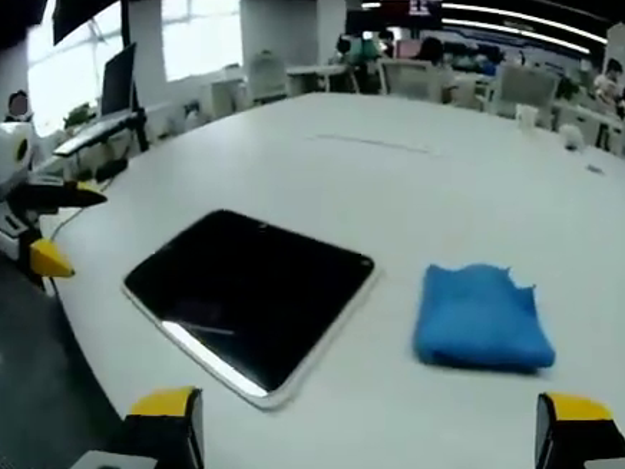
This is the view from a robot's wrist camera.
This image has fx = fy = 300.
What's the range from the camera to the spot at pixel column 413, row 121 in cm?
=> Approximately 74 cm
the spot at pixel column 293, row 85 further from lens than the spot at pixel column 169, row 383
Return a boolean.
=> True
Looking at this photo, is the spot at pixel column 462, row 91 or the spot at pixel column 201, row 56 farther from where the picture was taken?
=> The spot at pixel column 201, row 56
